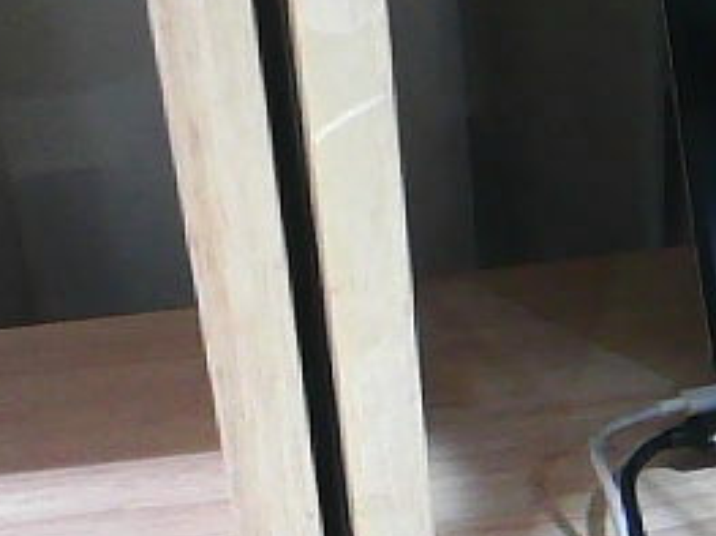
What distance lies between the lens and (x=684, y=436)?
1.404ft

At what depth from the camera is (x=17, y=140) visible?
0.64m

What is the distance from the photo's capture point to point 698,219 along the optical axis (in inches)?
18.52

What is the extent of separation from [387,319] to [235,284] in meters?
0.03

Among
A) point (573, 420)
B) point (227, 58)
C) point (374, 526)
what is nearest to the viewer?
point (227, 58)

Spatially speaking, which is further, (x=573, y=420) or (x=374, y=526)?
(x=573, y=420)

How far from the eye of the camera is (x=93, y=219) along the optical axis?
2.165 ft

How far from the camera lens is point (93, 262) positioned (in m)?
0.67

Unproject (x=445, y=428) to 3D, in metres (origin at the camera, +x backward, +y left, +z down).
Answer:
(-0.469, -0.030, 0.056)

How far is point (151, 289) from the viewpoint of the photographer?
2.202 ft

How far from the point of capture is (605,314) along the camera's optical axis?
0.54m

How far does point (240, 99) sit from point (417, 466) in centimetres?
8.8

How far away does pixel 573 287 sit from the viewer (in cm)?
56.6

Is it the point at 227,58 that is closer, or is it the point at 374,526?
the point at 227,58

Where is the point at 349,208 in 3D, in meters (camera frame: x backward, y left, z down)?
(-0.257, 0.002, -0.011)

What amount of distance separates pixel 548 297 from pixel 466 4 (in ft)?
0.47

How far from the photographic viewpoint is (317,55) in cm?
24.5

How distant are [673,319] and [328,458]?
274mm

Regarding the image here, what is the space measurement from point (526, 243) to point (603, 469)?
0.26 m

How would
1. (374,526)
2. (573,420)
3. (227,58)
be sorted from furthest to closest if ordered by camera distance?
(573,420) > (374,526) > (227,58)

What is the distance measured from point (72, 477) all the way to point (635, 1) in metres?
0.33

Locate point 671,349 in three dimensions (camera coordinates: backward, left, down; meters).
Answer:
(-0.506, -0.117, 0.031)
